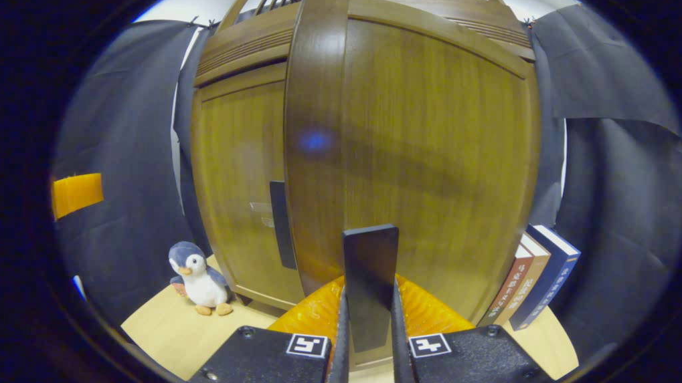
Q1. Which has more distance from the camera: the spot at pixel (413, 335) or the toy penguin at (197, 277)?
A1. The toy penguin at (197, 277).

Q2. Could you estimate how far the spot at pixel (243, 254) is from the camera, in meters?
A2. 0.377 m.

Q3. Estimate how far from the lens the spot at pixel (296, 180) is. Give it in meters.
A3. 0.131 m.

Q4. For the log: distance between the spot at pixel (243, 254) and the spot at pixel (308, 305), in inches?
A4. 13.2 in.

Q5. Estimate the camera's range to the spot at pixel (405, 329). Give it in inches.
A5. 2.8 in.

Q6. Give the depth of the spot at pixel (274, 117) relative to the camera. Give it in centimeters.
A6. 27.2 cm.

